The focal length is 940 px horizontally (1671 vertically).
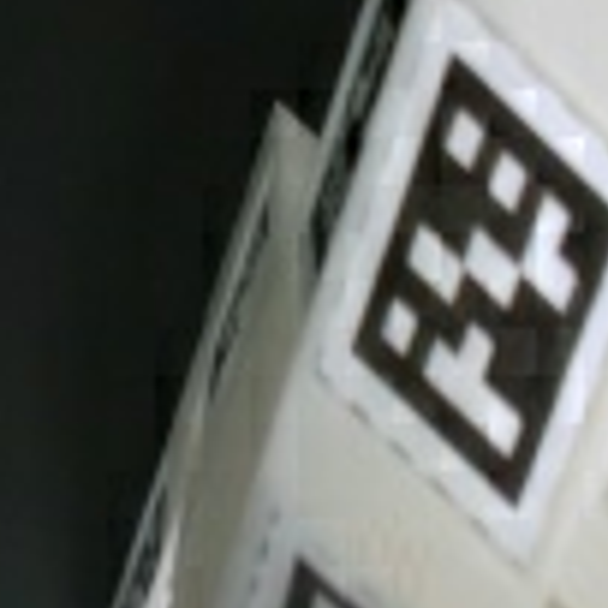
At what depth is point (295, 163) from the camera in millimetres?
172

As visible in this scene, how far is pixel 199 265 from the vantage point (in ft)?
0.650

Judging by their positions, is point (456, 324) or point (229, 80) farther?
point (229, 80)

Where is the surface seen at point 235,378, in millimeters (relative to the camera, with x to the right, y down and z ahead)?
(-10, 6, 135)

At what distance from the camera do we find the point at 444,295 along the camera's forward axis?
95mm

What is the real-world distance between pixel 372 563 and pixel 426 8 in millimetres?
32

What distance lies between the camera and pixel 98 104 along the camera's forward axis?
0.192 metres

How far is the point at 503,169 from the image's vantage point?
0.304ft

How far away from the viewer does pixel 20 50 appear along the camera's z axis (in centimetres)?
18.9

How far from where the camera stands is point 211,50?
0.624 ft

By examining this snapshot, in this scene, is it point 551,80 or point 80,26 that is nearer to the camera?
point 551,80

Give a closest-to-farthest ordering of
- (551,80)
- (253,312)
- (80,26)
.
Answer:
(551,80) < (253,312) < (80,26)

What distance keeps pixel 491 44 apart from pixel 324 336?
0.90 inches

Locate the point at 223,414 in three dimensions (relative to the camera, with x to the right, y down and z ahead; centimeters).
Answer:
(-1.2, 0.9, 13.5)

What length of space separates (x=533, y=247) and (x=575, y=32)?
0.012 metres

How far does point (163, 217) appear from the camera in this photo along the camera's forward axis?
0.196 m

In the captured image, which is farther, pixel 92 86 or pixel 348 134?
pixel 92 86

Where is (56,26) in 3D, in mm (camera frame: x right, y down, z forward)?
(-50, -32, 189)

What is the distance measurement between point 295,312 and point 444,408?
18 millimetres

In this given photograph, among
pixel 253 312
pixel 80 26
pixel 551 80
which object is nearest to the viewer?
pixel 551 80

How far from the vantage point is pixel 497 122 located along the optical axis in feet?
0.301

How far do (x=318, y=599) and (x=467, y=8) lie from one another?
1.35 inches
